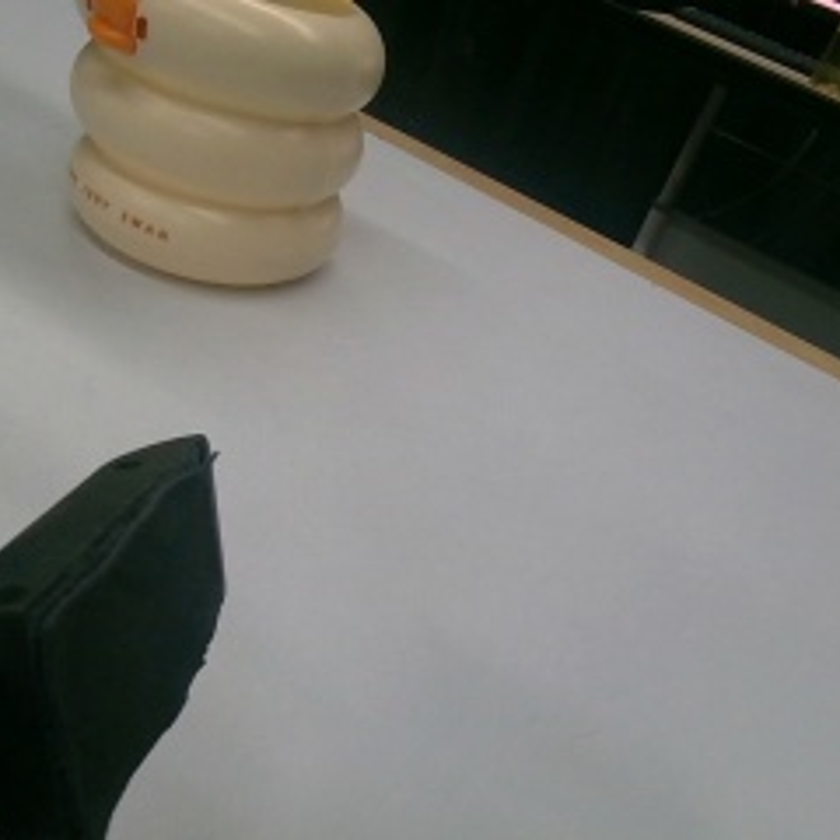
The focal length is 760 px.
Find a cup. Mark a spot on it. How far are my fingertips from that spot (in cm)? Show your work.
Where the fingertips would meet: pixel (534, 464), depth ~ 11.2 cm
Cup: pixel (215, 148), depth ~ 24.7 cm
Forward = object depth - fingertip depth = 24.7 - 11.2 = 13.5 cm
Right of the fingertips ~ -9.3 cm
Down from the fingertips ~ -9.5 cm
Total distance = sqrt(forward**2 + right**2 + down**2) = sqrt(13.5**2 + (-9.3)**2 + (-9.5)**2) = 18.9 cm
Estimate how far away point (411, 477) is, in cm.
23.8
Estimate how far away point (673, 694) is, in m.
0.20
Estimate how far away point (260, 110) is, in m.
0.24
